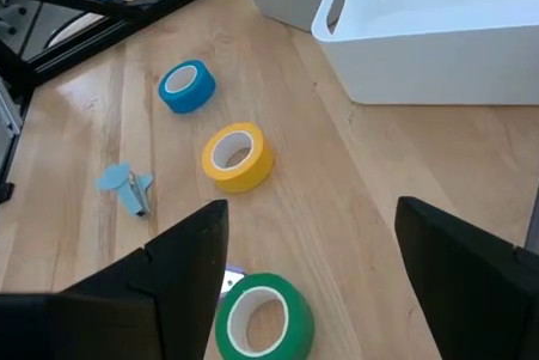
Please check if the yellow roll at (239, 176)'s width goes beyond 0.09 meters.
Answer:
No
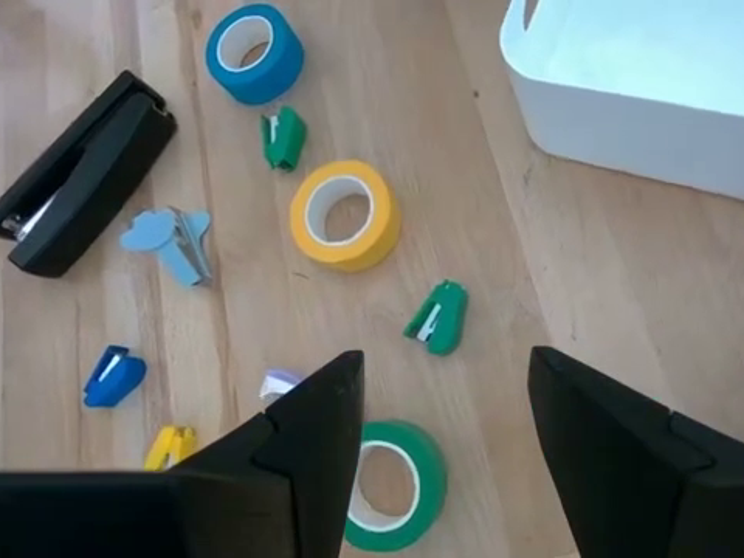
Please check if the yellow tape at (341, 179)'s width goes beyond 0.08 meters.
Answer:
No
